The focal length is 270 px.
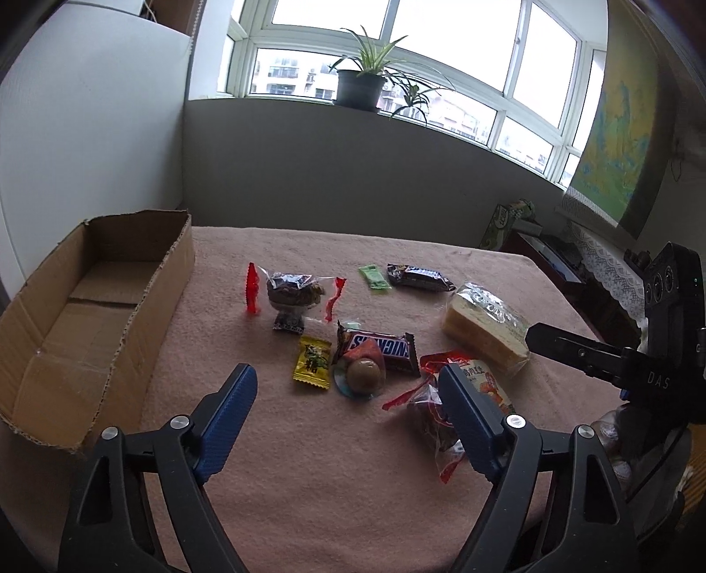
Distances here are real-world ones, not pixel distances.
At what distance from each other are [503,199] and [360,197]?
0.588 m

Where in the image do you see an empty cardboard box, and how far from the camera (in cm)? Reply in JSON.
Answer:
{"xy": [176, 264], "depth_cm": 20.7}

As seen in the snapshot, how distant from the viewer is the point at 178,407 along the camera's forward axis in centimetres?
15.3

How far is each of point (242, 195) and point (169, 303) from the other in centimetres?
64.0

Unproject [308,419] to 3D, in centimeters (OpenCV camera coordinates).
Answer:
(-2.8, 8.9, 17.5)

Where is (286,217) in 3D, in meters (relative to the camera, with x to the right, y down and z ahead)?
(-0.194, -0.235, 0.815)

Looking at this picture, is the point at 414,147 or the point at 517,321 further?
the point at 414,147

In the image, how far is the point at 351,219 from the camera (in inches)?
33.85

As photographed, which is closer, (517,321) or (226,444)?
(226,444)

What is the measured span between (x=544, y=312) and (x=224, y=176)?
84.8 cm

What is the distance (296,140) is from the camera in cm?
66.9

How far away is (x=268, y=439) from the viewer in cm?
15.6

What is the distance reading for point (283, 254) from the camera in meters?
0.330

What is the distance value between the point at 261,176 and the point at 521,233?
93.6 centimetres

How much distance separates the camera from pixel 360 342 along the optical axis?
0.711ft

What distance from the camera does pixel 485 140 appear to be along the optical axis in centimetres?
146.9

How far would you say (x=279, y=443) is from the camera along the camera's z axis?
15.6cm

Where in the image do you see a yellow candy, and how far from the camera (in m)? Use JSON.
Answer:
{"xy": [313, 362], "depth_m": 0.208}

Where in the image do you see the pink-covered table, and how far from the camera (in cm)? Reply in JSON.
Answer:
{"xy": [353, 507], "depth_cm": 13.0}

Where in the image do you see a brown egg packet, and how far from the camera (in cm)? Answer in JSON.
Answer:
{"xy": [362, 374], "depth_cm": 19.5}

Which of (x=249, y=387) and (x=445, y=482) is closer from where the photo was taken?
(x=249, y=387)

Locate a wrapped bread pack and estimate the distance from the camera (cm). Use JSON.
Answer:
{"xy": [485, 326], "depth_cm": 24.6}
